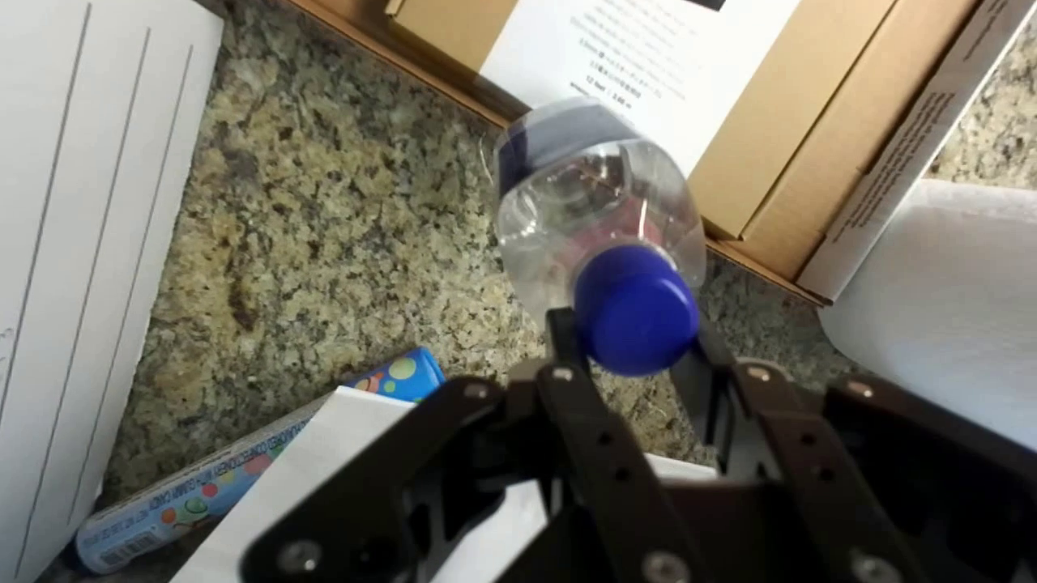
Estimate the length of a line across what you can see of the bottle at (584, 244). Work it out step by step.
Physical size ≈ 6.5 cm
Edge pixels: (507, 273), (693, 205)
Size in the image = √((693 − 507)² + (273 − 205)²) = 198 px
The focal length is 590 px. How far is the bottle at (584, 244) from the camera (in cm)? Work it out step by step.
Depth = focal length × physical size ÷ size in the image = 590 × 6.5 ÷ 198 = 19.4 cm
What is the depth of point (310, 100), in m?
0.321
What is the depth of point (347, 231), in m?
0.343
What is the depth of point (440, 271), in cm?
35.7
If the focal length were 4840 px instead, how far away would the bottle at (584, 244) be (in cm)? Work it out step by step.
Depth = focal length × physical size ÷ size in the image = 4840 × 6.5 ÷ 198 = 158.9 cm
